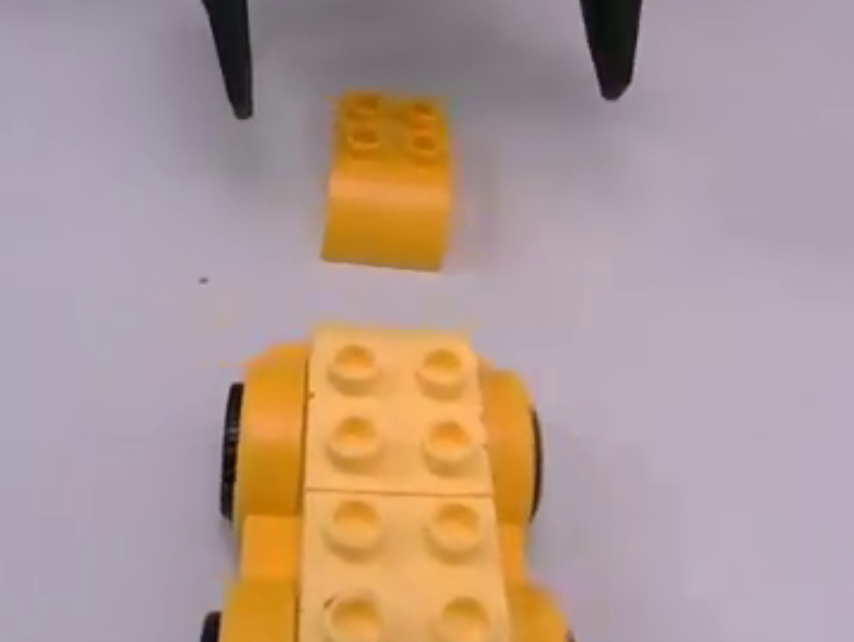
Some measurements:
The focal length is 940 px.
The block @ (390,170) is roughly 1.3 in across.
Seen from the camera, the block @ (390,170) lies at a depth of 9.6 in.
